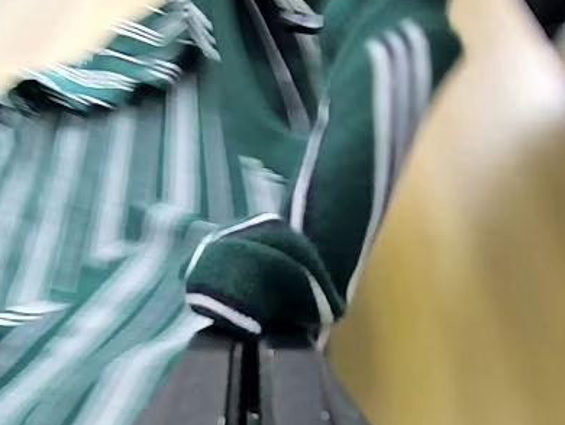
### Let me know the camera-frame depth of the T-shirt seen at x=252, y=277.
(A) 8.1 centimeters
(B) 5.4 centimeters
A

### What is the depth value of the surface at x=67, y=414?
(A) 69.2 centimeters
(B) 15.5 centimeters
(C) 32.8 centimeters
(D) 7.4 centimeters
B

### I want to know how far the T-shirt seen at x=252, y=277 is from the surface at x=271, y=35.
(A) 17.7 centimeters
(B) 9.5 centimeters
A

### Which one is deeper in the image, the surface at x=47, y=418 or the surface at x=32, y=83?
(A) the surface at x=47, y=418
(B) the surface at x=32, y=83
B

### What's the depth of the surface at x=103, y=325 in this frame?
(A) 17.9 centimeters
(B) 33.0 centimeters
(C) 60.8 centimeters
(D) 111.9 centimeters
A

